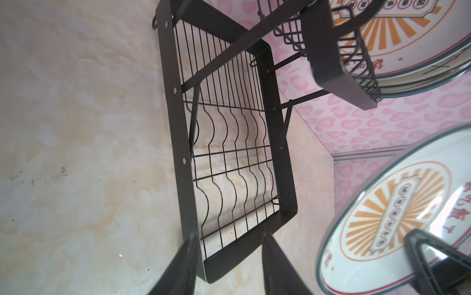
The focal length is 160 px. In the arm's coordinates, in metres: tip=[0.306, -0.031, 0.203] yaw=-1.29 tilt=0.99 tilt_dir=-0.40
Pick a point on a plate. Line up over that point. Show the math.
Plate: pixel (417, 195)
Going straight down, the gripper lands at: (135, 211)
Gap right in the image: about 0.172 m
Gap up in the image: about 0.021 m
Image right, in the arm's axes = (cos(yaw), sin(yaw)) = (cos(-1.29), sin(-1.29)) = (0.277, -0.961)
Image up, in the arm's axes = (-sin(yaw), cos(yaw)) = (0.961, 0.277)
Move = gap right * image right + gap up * image up = 0.172 * (0.277, -0.961) + 0.021 * (0.961, 0.277) = (0.068, -0.159) m
Goal = tip + move = (0.306, -0.031) + (0.068, -0.159) = (0.374, -0.190) m
Length of the move = sqrt(0.068^2 + (-0.159)^2) = 0.173 m
Lined up before the move (within 0.02 m)? 0.173 >= 0.02, so no
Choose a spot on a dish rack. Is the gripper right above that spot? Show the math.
Dish rack: pixel (236, 192)
Going straight down, the gripper lands at: (135, 211)
Gap right in the image: about 0.186 m
Gap up in the image: about 0.022 m
Image right, in the arm's axes = (cos(yaw), sin(yaw)) = (cos(-1.29), sin(-1.29)) = (0.277, -0.961)
Image up, in the arm's axes = (-sin(yaw), cos(yaw)) = (0.961, 0.277)
Move = gap right * image right + gap up * image up = 0.186 * (0.277, -0.961) + 0.022 * (0.961, 0.277) = (0.073, -0.173) m
Goal = tip + move = (0.306, -0.031) + (0.073, -0.173) = (0.379, -0.204) m
Length of the move = sqrt(0.073^2 + (-0.173)^2) = 0.188 m
Lined up (within 0.02 m)? 0.188 >= 0.02, so no
